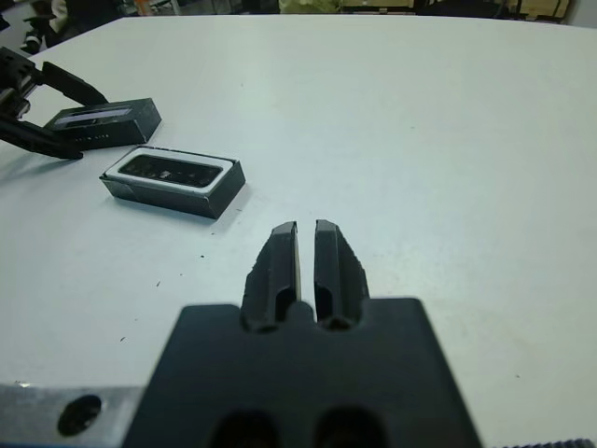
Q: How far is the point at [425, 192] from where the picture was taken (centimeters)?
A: 21.7
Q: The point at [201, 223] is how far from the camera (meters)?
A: 0.212
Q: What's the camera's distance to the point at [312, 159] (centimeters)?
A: 25.7
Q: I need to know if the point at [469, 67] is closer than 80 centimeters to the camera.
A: Yes.
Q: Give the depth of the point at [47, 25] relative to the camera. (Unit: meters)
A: 1.467
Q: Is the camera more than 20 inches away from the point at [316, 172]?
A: No.
